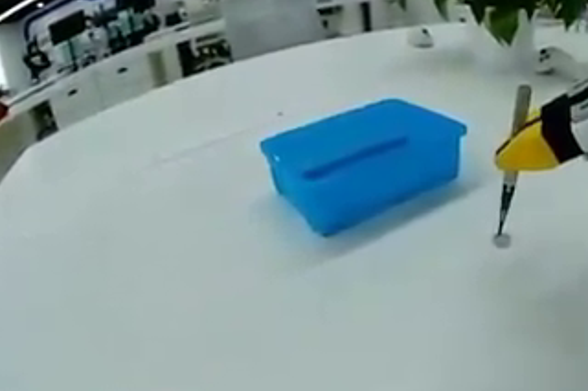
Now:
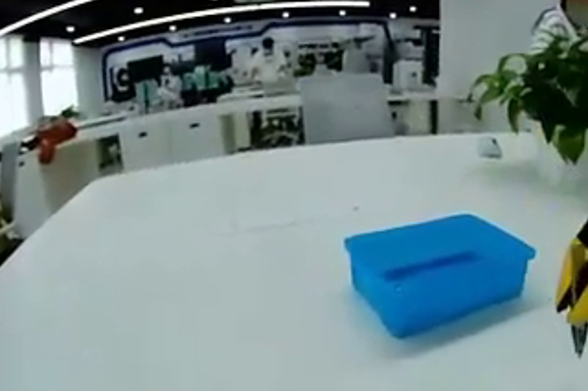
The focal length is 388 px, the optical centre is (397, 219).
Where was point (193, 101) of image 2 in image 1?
[120, 47]
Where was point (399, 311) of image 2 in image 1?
[325, 208]
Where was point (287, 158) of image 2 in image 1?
[212, 79]
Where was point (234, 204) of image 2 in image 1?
[159, 134]
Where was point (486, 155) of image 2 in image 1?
[416, 45]
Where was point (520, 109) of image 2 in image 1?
out of view
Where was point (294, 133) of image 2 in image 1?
[226, 57]
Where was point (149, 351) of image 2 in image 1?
[83, 302]
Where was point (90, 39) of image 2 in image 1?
[9, 14]
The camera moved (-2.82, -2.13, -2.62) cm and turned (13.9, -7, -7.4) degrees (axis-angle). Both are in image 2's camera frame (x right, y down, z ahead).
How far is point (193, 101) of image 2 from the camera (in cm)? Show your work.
Match in image 1: (120, 47)
Lens distortion: too large to triangulate
Depth ≈ 460.8 cm
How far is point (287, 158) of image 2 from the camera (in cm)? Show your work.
Match in image 1: (212, 79)
Lens distortion: too large to triangulate
Depth ≈ 97.7 cm
